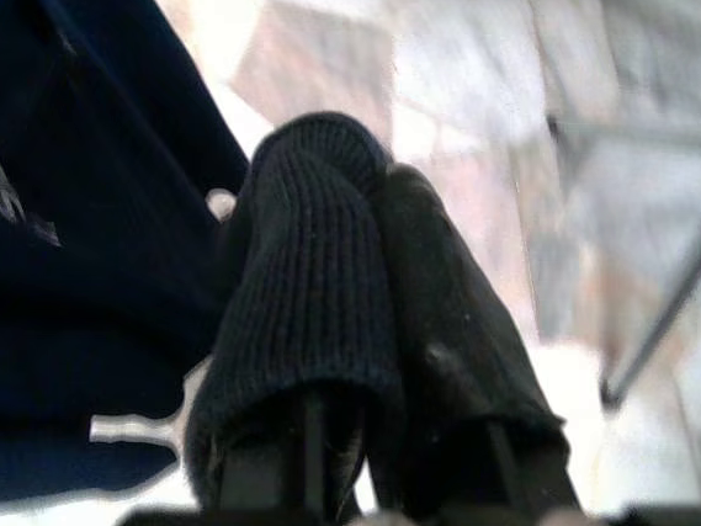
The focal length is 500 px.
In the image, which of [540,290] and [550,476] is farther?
[540,290]

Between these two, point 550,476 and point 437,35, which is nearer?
point 550,476

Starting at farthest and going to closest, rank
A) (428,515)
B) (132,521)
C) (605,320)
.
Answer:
1. (605,320)
2. (428,515)
3. (132,521)

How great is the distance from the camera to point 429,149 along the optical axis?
84.8 cm

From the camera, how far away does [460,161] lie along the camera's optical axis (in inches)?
33.30

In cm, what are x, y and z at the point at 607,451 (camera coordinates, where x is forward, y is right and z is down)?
(73.8, 37.2, 27.2)

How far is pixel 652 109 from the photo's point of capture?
88.9 cm

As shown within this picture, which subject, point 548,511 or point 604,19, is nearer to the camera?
point 548,511

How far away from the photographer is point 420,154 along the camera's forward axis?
0.844 m

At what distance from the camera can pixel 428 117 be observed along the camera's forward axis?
861 millimetres

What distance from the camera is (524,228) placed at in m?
0.824

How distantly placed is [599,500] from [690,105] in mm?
691

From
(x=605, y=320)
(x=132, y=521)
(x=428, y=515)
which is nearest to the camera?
(x=132, y=521)

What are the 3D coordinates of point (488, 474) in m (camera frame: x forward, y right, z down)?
(0.078, 0.021, 0.032)

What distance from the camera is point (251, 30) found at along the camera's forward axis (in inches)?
34.66

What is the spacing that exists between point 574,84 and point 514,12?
0.587 ft

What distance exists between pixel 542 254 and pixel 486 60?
1.205ft

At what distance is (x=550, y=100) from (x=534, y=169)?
5.46 inches

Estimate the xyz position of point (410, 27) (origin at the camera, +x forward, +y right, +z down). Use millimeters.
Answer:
(903, 110, -431)

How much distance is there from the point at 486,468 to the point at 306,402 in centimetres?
3.0

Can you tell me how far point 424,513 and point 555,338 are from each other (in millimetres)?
759

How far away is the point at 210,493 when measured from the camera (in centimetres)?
8.2

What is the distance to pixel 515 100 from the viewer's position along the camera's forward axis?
2.892 feet
